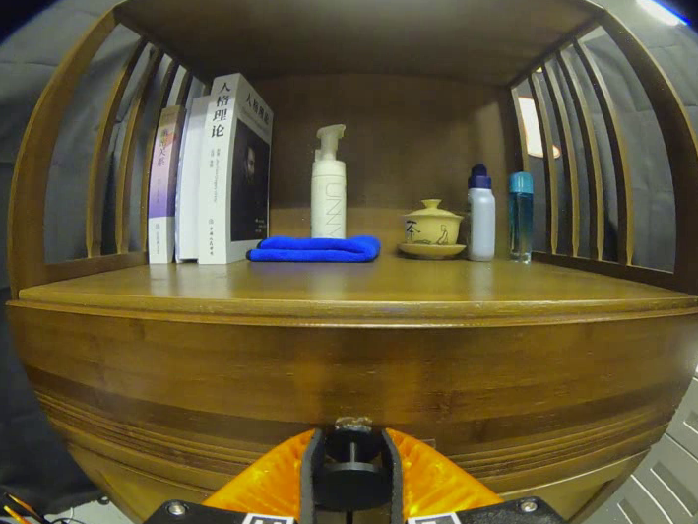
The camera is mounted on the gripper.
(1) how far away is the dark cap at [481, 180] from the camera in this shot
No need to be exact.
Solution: Roughly 15in.
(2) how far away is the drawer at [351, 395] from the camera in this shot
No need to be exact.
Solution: Roughly 6in.
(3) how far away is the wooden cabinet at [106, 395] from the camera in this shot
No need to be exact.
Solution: Roughly 6in.
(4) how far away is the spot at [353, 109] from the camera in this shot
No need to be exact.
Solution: Roughly 19in.
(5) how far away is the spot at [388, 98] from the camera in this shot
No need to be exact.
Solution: Roughly 18in.
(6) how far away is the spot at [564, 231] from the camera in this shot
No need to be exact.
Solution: Roughly 14in.
